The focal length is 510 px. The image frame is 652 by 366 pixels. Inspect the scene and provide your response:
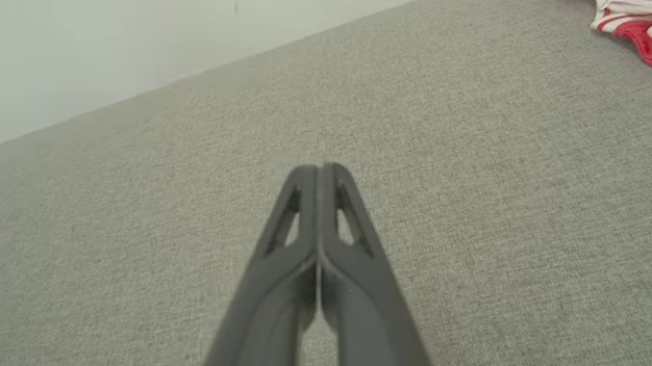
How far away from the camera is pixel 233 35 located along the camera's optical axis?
65.3 centimetres

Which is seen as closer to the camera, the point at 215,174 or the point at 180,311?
the point at 180,311

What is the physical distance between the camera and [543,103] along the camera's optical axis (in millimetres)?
261

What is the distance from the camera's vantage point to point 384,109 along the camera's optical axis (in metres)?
0.305

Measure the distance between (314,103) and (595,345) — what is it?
0.223 metres

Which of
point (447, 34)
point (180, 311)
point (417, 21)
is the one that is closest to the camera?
point (180, 311)

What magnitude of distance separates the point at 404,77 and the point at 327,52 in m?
0.103

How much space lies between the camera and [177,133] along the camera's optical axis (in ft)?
1.222

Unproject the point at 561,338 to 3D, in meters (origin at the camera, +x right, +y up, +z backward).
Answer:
(0.082, -0.054, -0.175)

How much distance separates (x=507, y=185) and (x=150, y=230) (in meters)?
0.194

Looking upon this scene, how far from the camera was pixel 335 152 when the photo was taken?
28.7cm

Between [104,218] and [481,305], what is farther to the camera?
[104,218]

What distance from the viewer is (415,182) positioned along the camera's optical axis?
249 mm

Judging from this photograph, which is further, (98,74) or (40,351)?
(98,74)

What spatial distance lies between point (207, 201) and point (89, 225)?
0.084 m

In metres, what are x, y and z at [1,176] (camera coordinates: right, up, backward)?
(-0.272, 0.006, -0.428)

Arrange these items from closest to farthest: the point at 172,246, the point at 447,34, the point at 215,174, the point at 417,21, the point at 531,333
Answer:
the point at 531,333 → the point at 172,246 → the point at 215,174 → the point at 447,34 → the point at 417,21

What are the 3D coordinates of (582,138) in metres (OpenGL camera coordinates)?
(0.121, 0.021, -0.235)

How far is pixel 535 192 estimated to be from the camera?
0.222 metres

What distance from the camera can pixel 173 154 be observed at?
34.9 cm

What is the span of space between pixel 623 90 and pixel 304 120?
0.593ft

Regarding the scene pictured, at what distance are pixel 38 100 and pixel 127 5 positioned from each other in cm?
20.3

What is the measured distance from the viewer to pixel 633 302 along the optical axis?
17.5cm
